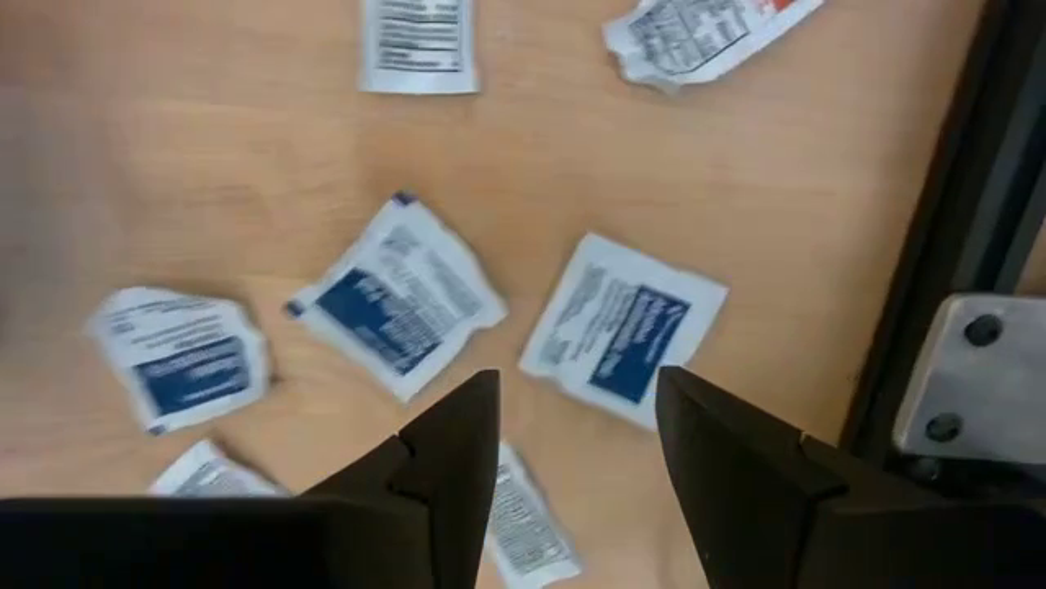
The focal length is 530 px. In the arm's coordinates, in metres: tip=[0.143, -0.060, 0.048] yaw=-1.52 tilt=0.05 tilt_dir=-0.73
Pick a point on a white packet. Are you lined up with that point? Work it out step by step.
White packet: pixel (630, 313)
Where the gripper would land: (554, 296)
Error right in the image ≈ 0.024 m
Error up in the image ≈ -0.005 m
Image right, in the arm's axes = (cos(yaw), sin(yaw)) = (cos(-1.52), sin(-1.52)) = (0.051, -0.999)
Image up, in the arm's axes = (-sin(yaw), cos(yaw)) = (0.999, 0.051)
Move = error right * image right + error up * image up = 0.024 * (0.051, -0.999) + (-0.005) * (0.999, 0.051) = (-0.004, -0.024) m
Target = tip + move = (0.143, -0.060) + (-0.004, -0.024) = (0.139, -0.084) m
Distance to move = sqrt((-0.004)^2 + (-0.024)^2) = 0.024 m
Lined up (within 0.02 m)? 0.024 >= 0.02, so no
